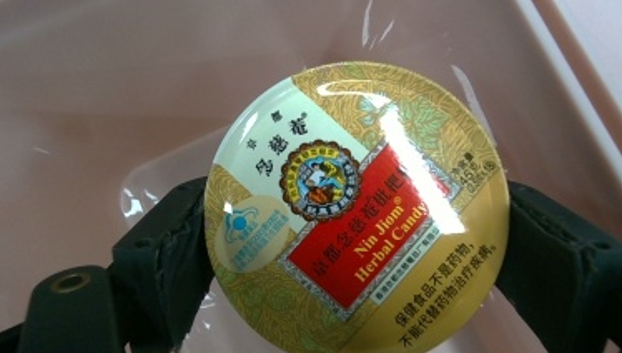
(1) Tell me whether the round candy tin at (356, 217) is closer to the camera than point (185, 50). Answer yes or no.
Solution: Yes.
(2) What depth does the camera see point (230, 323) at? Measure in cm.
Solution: 19.0 cm.
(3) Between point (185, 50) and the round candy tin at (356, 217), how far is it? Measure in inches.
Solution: 3.5 in.
